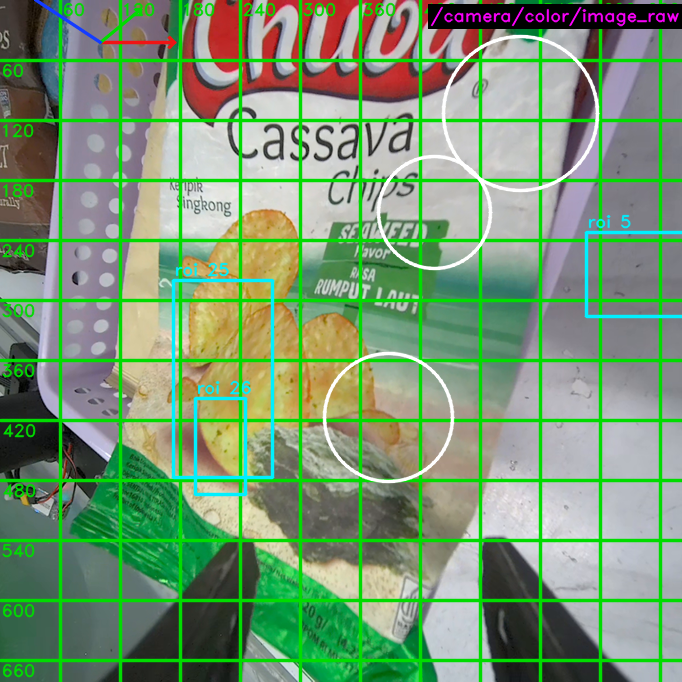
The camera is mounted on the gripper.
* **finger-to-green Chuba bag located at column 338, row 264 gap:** 90mm
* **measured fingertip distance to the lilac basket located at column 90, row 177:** 242mm
